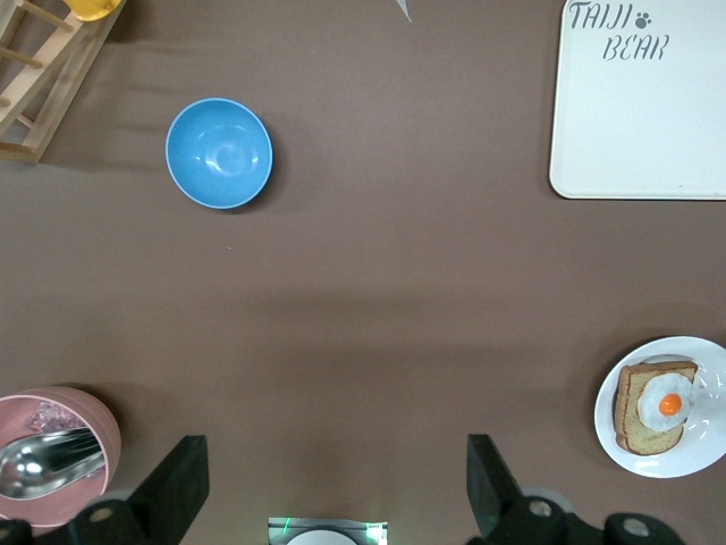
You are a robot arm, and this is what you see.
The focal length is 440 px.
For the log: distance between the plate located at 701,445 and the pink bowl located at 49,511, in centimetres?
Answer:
94.9 centimetres
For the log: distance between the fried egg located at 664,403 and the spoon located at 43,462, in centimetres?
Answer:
87.3 centimetres
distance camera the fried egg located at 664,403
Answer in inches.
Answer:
24.2 inches
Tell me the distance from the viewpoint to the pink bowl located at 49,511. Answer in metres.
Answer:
0.615 metres
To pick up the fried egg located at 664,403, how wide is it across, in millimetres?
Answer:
76 millimetres
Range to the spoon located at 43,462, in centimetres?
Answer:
60.6 centimetres
